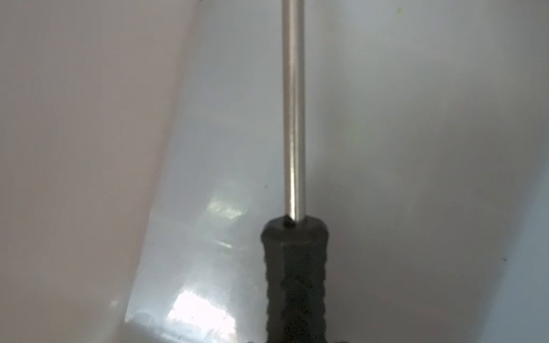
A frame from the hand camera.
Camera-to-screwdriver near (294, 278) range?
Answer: 9 cm, roughly.
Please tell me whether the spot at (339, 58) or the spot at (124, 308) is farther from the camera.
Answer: The spot at (124, 308), I'd say.
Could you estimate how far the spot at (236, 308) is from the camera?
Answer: I'd say 12 cm.
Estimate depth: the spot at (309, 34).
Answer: I'd estimate 10 cm.
